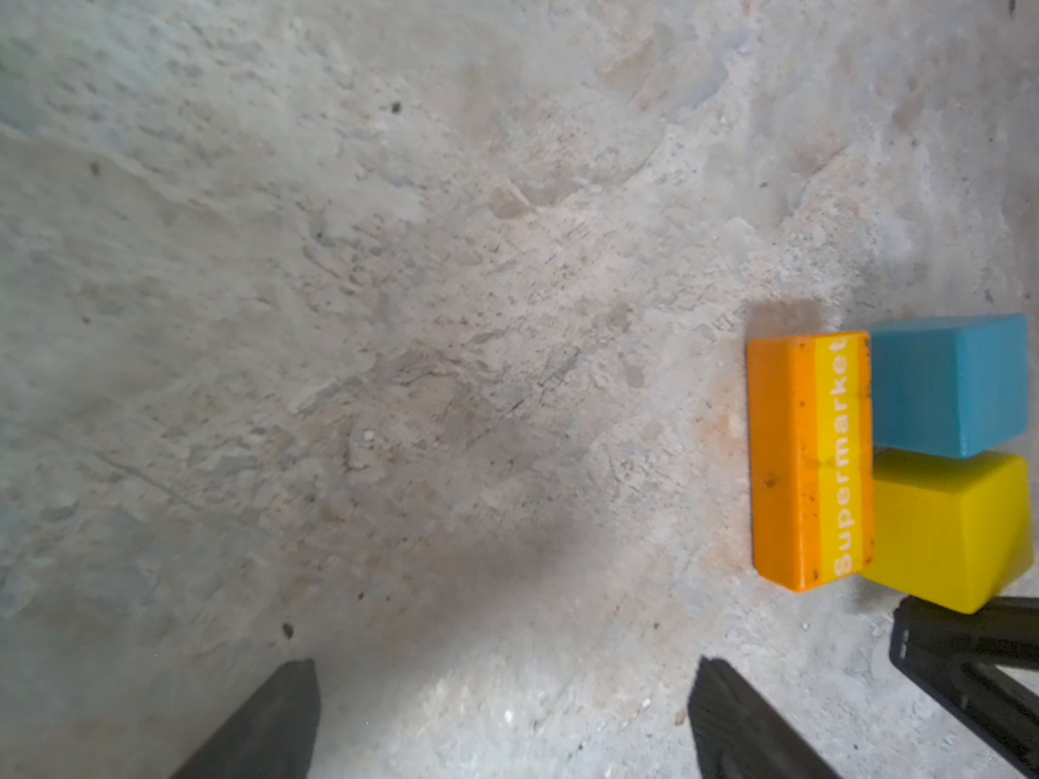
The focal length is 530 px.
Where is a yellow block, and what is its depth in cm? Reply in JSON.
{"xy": [954, 506], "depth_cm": 13.0}
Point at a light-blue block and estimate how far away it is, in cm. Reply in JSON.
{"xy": [948, 367], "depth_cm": 12.9}
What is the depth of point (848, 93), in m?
0.15
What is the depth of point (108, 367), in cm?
8.5
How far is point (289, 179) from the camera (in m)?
0.09
